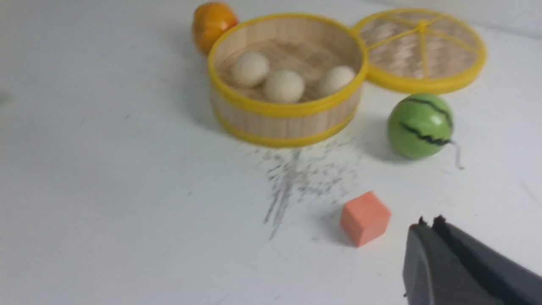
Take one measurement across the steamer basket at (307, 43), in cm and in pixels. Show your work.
Actual size: about 20.0 cm
Edge pixels: (211, 84), (364, 76)
Apparent size = sqrt((364 - 211)^2 + (84 - 76)^2) = 153 px
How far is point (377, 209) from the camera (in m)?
0.394
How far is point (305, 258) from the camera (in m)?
0.399
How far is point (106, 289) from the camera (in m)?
0.383
